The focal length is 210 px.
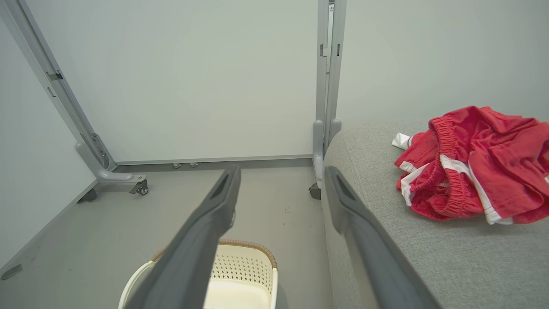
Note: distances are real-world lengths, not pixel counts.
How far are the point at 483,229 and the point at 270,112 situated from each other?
67.8 centimetres

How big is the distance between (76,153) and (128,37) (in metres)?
0.483

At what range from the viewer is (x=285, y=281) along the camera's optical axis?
0.556 m

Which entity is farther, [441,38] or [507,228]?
[441,38]

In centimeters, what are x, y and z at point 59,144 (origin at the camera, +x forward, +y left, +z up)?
(72.4, 76.7, 3.3)

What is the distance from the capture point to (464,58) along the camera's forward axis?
67.3cm

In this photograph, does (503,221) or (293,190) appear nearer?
(503,221)

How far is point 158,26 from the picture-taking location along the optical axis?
67.0 cm

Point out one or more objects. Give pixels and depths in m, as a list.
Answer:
- clothing [472,167]: 0.247 m
- seat [429,249]: 0.247 m
- basket [240,266]: 0.521 m

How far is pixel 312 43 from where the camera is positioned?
0.681 m

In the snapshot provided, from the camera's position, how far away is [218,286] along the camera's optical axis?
545 millimetres

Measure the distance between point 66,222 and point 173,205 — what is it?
1.413 ft

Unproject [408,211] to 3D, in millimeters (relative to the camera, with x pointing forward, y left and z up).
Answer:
(294, -190, -82)

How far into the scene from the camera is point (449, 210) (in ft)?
0.788

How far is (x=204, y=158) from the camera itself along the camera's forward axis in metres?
0.948

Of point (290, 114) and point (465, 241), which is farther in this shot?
point (290, 114)

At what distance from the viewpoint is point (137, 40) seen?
693mm

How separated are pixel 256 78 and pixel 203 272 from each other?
0.748 metres
